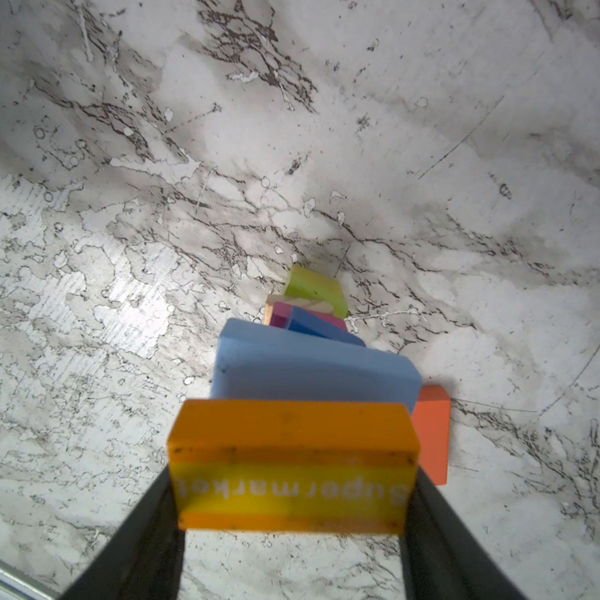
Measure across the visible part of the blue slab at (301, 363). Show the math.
Physical size ≈ 5.9 cm
Edges: (216, 357), (418, 373)
Size in the image = √((418 − 216)² + (373 − 357)²) = 203 px
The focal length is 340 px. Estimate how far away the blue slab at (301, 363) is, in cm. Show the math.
Distance = focal length × physical size / size in the image = 340 × 5.9 / 203 = 9.9 cm
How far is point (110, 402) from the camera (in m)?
0.222
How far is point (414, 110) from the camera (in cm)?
17.3
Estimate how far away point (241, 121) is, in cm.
17.6
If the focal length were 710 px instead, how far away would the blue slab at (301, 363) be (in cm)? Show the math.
Distance = focal length × physical size / size in the image = 710 × 5.9 / 203 = 20.6 cm
